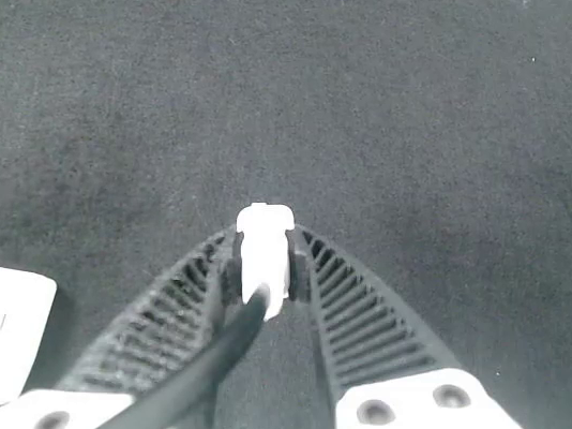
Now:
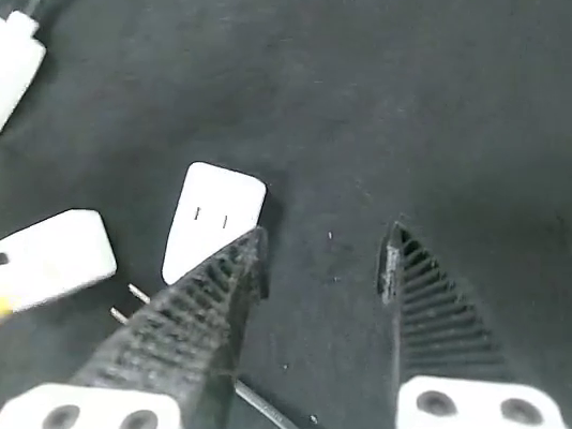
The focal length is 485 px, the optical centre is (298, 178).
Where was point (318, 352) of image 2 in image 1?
out of view
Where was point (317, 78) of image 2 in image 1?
[110, 177]
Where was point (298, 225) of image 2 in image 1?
[89, 320]
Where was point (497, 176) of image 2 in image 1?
hidden
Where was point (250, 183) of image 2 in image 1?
[36, 281]
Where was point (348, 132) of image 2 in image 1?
[140, 224]
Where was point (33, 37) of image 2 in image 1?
out of view
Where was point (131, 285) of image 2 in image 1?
out of view
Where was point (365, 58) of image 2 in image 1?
[155, 157]
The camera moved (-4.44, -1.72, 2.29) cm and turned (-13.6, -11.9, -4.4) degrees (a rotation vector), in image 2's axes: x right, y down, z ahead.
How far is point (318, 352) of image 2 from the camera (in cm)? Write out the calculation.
Match in image 1: out of view, so can't triangulate
Depth ≈ 19.4 cm
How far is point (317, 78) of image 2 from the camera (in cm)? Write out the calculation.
Match in image 1: (110, 177)
Lens distortion: small
With the camera's turn undone = (110, 177) rotated by (13.6, 11.9, 4.4) degrees = (220, 52)
Shift in x = 220 - 317 = -97 px
Pixels from centre = 220 - 298 = -78 px
Depth = (focal length · move right - pixels from centre · move ahead) / shift = (485 · (-4.44) - (-78) · 2.29) / (-97) = (-2153.4 - (-178.62)) / (-97) = -1974.78 / (-97) = 20.4 cm
